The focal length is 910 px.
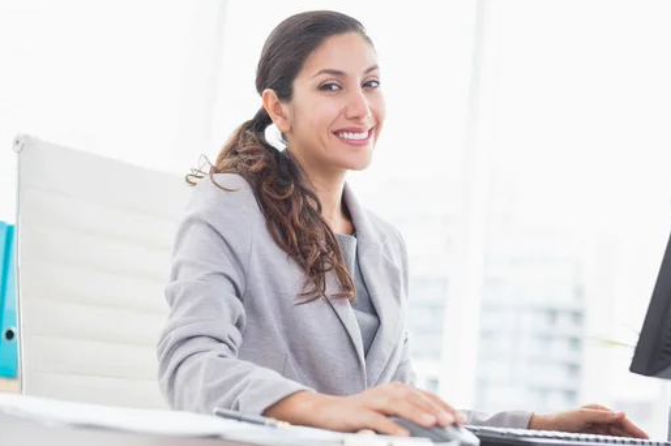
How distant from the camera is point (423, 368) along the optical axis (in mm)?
3648

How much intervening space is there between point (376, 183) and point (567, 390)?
1131 mm

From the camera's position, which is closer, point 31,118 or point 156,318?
point 156,318

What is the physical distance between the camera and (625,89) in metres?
3.37

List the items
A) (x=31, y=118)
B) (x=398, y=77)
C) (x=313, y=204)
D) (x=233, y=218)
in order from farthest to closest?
1. (x=398, y=77)
2. (x=31, y=118)
3. (x=313, y=204)
4. (x=233, y=218)

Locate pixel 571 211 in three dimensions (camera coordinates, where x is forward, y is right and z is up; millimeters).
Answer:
(3416, 891, 42)

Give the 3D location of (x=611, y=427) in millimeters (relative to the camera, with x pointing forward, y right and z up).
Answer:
(1192, 364, -269)

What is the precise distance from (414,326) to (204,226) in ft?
8.20

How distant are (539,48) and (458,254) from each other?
34.9 inches

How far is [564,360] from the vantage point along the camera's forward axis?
11.3ft

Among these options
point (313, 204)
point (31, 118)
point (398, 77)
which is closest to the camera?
point (313, 204)

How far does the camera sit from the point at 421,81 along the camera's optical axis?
12.3 feet

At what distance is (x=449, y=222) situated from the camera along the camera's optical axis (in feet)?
11.9

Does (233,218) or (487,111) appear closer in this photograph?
(233,218)

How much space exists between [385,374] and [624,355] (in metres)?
1.99

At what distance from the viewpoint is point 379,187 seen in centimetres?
380

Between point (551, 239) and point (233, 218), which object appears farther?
point (551, 239)

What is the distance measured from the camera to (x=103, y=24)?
3415mm

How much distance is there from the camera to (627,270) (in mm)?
3252

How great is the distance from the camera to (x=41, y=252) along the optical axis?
1604mm

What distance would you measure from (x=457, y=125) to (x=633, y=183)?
74cm

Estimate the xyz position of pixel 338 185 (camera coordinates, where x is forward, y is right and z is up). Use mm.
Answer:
(1679, 6, 69)

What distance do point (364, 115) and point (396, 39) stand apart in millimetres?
2287
